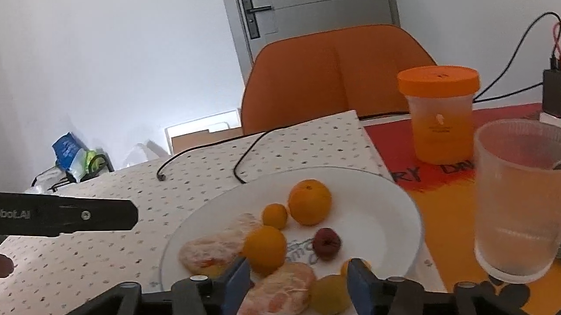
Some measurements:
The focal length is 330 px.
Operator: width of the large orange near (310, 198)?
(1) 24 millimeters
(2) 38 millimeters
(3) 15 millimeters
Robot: (2) 38 millimeters
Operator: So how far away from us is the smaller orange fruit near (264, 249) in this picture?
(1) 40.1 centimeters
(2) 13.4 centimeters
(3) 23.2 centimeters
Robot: (3) 23.2 centimeters
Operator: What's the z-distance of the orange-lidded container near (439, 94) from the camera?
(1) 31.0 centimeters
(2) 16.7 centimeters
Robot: (1) 31.0 centimeters
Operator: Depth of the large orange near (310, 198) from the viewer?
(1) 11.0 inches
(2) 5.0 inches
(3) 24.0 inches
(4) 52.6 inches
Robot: (1) 11.0 inches
